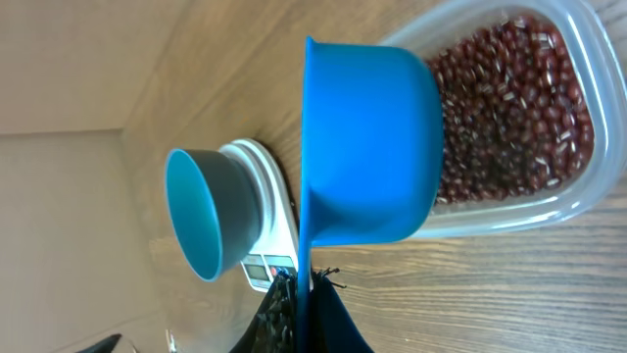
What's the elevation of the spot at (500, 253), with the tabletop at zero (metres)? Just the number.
0.00
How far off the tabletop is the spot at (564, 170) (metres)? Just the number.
0.05
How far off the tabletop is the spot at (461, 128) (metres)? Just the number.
0.04
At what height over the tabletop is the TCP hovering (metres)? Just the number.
0.18
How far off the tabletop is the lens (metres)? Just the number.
0.24
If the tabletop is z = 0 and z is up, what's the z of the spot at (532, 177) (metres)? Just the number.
0.05
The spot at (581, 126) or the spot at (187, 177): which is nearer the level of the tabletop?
spot at (581, 126)
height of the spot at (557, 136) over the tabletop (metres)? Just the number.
0.05
